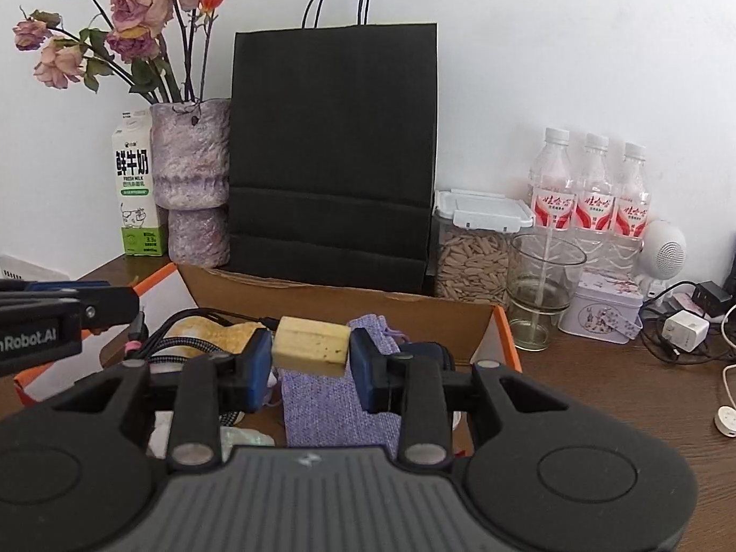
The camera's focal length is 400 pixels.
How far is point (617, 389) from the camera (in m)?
0.288
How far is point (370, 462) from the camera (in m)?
0.054
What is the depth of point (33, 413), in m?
0.056
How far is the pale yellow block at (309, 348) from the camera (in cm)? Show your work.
Physical size ≈ 1.9 cm
Endpoints: (306, 373), (314, 321)
Apparent size = √((314 - 306)² + (373 - 321)²) = 53 px
Depth = focal length × physical size / apparent size = 400 × 1.9 / 53 = 14.3 cm
